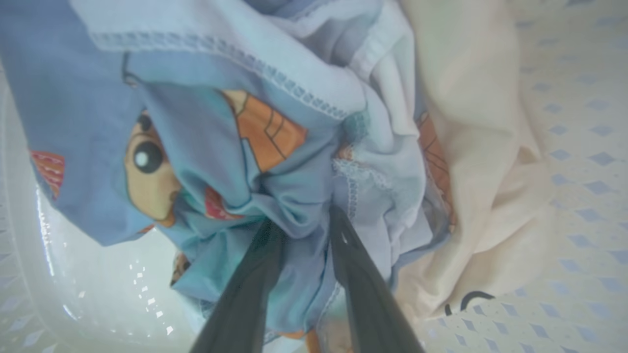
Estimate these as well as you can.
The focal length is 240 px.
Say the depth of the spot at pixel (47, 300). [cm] 12.4 cm
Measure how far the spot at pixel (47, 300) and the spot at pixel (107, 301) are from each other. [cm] 3.2 cm
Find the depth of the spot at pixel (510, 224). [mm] 107 mm
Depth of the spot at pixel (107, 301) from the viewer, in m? 0.132 m
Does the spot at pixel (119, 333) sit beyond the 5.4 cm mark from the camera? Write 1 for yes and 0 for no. 1
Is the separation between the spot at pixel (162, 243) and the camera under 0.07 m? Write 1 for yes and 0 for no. 0
